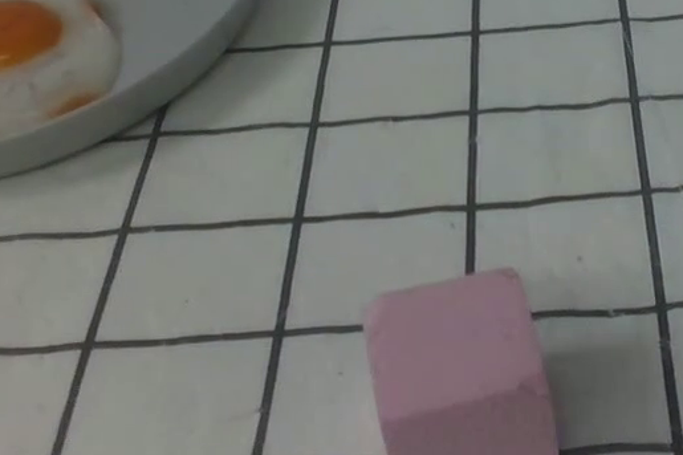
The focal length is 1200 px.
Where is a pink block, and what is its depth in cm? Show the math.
Location: (452, 342)
Endpoints: (378, 409), (542, 370)
Size in pixels = sqrt((542 - 378)**2 + (409 - 370)**2) = 169 px
Real size ~ 3.4 cm
Distance from the camera = focal length * real size / size in pixels = 1200 * 3.4 / 169 = 24.1 cm
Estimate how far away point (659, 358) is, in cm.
28.7
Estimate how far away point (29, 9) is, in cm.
39.8
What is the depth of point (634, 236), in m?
0.317
